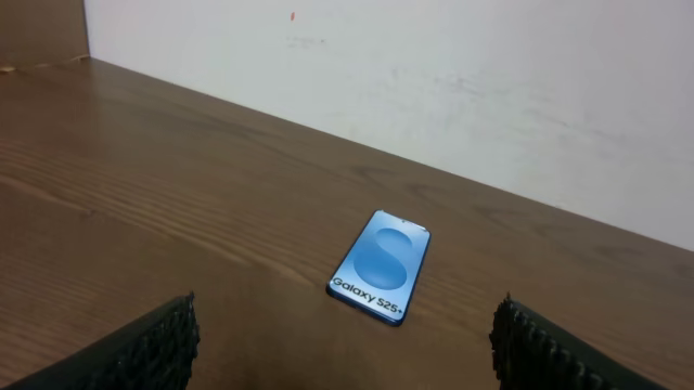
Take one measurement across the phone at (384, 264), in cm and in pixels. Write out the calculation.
True size ~ 7.3 cm
Edges: (350, 248), (416, 280)
Size in pixels = sqrt((416 - 350)**2 + (280 - 248)**2) = 73 px
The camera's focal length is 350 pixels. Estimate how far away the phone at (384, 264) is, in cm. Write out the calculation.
Distance = focal length * true size / size in pixels = 350 * 7.3 / 73 = 35.0 cm
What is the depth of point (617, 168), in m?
0.575
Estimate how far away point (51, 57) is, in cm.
55.8
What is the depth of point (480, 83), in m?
0.543
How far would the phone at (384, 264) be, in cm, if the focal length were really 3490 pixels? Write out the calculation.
Distance = focal length * true size / size in pixels = 3490 * 7.3 / 73 = 349.0 cm
